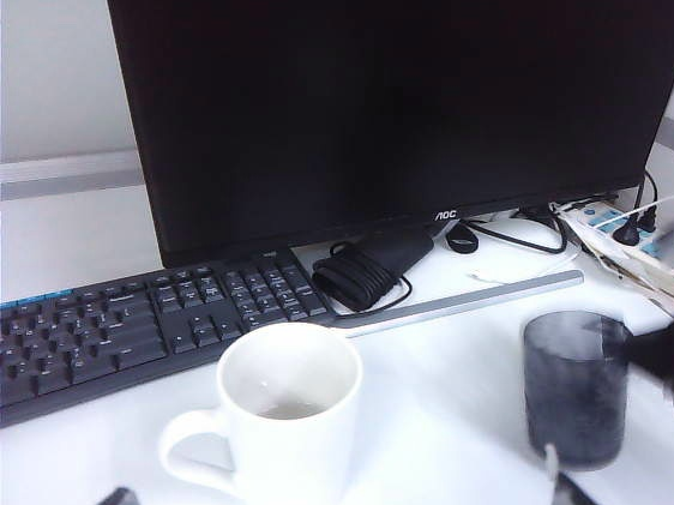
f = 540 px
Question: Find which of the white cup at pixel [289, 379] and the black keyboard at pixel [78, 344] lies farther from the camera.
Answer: The black keyboard, it's more distant.

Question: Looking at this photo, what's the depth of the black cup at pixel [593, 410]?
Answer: Roughly 38.5 centimetres from the viewpoint.

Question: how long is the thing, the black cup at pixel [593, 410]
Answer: I'd guess 11.8 centimetres.

